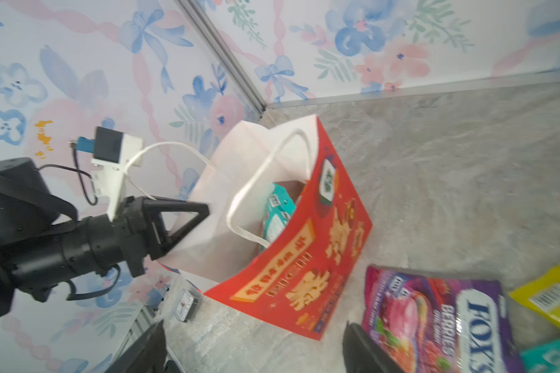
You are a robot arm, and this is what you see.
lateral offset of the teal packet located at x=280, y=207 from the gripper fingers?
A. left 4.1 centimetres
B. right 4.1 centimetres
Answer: B.
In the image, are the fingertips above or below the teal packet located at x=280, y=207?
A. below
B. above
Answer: A.
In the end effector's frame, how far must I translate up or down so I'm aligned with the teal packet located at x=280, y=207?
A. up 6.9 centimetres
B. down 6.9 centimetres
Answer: B.
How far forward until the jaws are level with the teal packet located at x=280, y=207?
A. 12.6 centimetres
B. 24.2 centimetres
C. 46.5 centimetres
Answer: B.
